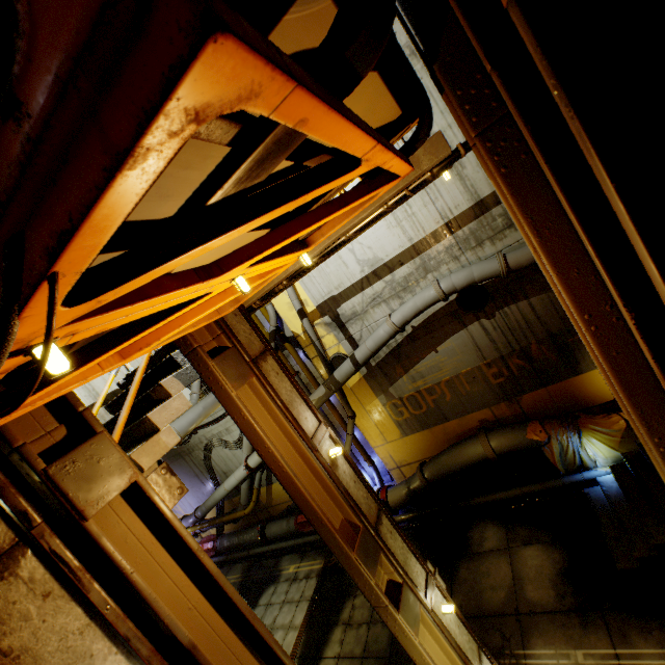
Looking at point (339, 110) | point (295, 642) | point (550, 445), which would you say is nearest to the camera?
point (339, 110)

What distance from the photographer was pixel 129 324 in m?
2.00

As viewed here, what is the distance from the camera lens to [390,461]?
40.1 feet

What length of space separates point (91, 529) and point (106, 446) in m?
0.57

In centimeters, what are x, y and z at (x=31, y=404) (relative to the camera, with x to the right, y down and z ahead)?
(-181, 43, 200)

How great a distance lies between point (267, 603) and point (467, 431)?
8.99 meters

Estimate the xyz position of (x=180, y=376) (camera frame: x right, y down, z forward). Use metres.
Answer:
(-2.00, 0.58, 4.38)

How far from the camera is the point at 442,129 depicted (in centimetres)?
815

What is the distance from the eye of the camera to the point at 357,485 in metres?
4.97

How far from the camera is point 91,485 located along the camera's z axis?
242cm

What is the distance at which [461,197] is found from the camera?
8.52m

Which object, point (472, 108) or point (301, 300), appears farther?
point (301, 300)

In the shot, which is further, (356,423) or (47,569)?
(356,423)

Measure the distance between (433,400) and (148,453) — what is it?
893 centimetres

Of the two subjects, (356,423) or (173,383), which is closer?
(173,383)

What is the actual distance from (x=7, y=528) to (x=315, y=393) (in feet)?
29.3

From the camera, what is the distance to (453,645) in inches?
194

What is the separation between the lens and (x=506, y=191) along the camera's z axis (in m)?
2.28

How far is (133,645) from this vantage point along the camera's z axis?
2225 mm

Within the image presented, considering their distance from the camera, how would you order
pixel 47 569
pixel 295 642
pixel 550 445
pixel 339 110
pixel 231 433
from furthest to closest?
1. pixel 231 433
2. pixel 295 642
3. pixel 550 445
4. pixel 47 569
5. pixel 339 110

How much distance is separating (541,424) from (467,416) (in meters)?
2.14

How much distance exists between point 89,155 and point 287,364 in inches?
465

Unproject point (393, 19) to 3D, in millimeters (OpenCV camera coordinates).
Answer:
(187, -962, 1021)
